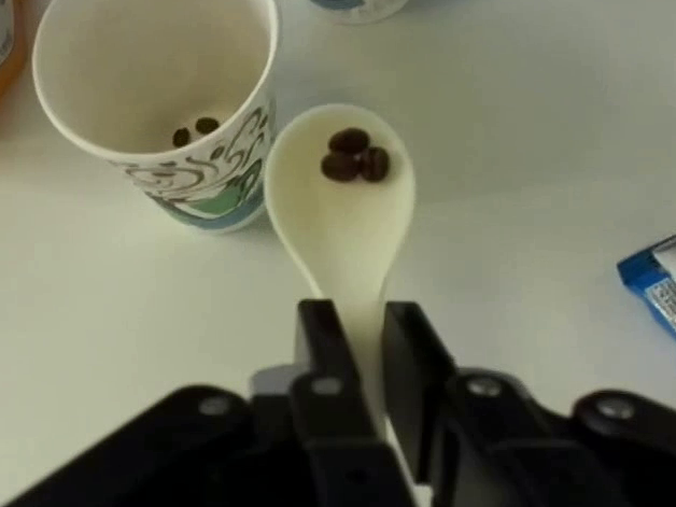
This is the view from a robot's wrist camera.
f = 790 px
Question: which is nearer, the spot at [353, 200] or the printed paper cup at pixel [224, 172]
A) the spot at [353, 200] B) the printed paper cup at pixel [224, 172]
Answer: A

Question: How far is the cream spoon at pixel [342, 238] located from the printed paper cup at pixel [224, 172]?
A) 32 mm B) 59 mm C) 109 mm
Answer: C

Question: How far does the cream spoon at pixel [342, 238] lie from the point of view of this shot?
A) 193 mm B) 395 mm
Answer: A

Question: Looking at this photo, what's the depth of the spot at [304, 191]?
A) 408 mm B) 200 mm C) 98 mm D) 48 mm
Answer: B

